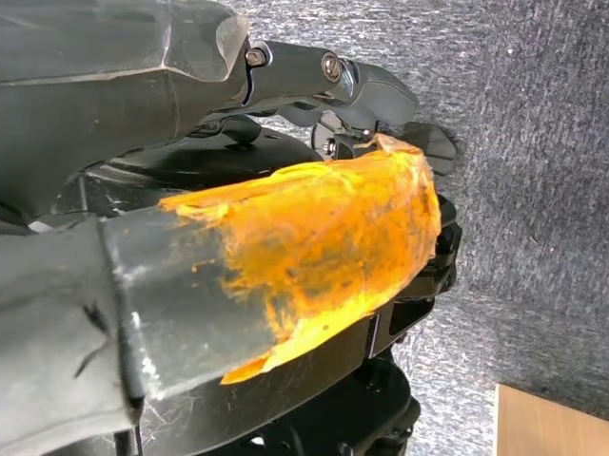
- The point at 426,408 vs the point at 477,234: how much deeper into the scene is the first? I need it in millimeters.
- around 151 mm
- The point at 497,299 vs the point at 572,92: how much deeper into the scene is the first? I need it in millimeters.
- around 132 mm
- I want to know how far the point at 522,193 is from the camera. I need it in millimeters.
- around 579 mm
